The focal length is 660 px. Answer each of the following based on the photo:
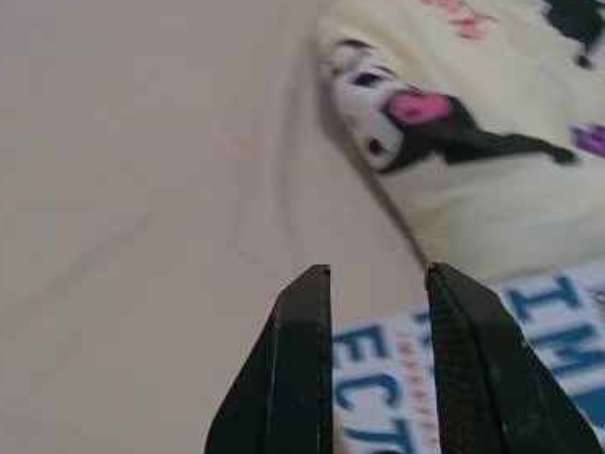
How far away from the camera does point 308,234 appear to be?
48.0 cm

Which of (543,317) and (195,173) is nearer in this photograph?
(543,317)

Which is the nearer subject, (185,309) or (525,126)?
(185,309)

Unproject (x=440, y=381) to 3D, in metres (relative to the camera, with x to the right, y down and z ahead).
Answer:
(0.021, 0.023, 0.100)

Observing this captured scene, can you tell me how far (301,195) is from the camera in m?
0.503

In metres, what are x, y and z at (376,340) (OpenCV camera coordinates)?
(0.045, 0.069, 0.408)

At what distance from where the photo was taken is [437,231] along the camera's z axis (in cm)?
44.8

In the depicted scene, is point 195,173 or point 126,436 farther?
point 195,173

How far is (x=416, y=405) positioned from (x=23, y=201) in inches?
11.67

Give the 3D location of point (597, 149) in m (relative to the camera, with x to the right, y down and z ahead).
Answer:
(0.241, -0.063, 0.534)

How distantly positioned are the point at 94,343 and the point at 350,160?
0.798 ft

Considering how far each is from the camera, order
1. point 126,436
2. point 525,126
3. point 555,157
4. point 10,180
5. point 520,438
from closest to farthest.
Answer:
point 520,438, point 126,436, point 555,157, point 10,180, point 525,126

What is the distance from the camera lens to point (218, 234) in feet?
1.540

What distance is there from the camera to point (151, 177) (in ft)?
1.626

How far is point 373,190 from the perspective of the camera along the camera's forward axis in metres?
0.516

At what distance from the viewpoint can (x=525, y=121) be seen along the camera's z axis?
0.542 m

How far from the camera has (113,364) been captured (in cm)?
39.6

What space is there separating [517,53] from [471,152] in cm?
22.2

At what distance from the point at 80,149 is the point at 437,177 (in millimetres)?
266

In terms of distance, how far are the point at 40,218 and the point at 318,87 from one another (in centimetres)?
26.2

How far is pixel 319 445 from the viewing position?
0.070 metres

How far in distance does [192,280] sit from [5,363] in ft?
0.394

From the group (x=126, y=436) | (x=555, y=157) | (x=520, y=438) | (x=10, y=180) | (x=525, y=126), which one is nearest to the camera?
(x=520, y=438)
